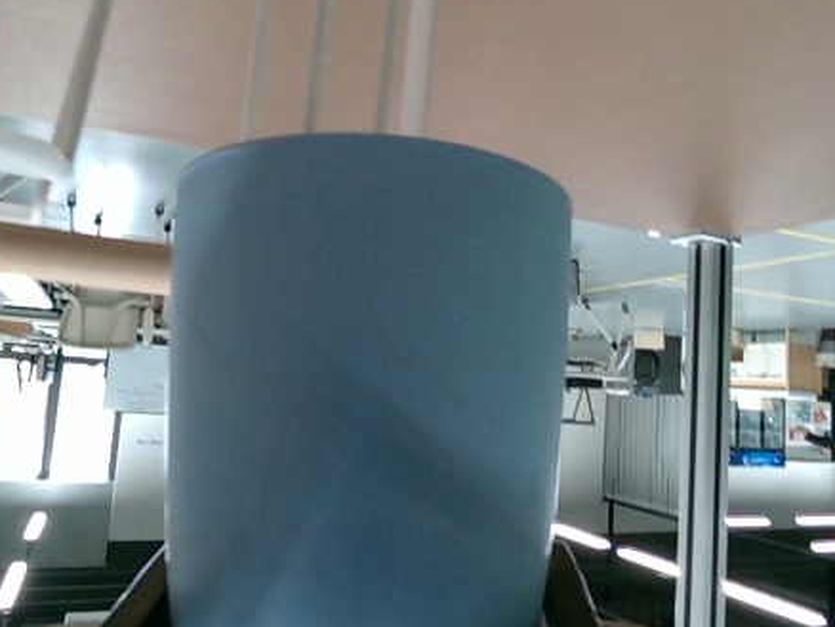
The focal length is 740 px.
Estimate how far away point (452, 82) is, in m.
0.460
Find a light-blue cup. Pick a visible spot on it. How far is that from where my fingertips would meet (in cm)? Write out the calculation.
Where the fingertips would meet: at (367, 567), depth ~ 16.4 cm
Light-blue cup: at (365, 433), depth ~ 10.4 cm
Forward = object depth - fingertip depth = 10.4 - 16.4 = -6.0 cm
Right of the fingertips ~ 0.3 cm
Down from the fingertips ~ -4.2 cm
Straight-line distance = sqrt(forward**2 + right**2 + down**2) = sqrt((-6.0)**2 + 0.3**2 + (-4.2)**2) = 7.3 cm
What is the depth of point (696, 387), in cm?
85.2
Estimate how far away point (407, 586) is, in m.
0.106
